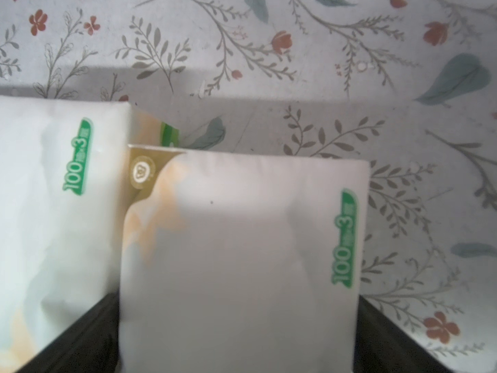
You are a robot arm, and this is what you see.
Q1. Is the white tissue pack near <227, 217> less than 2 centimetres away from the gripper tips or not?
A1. no

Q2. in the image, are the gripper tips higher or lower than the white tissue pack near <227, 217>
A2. lower

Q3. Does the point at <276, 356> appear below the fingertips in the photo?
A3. yes

